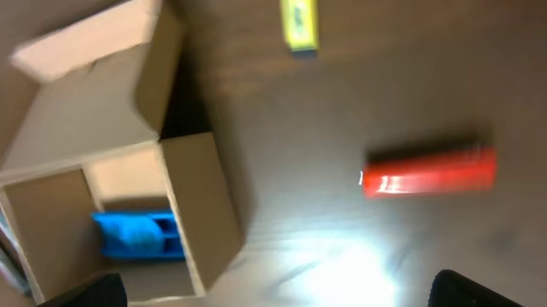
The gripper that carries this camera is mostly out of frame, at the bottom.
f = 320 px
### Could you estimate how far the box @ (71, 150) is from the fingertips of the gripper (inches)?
10.2

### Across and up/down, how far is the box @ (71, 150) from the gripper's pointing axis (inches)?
7.0 left and 0.9 down

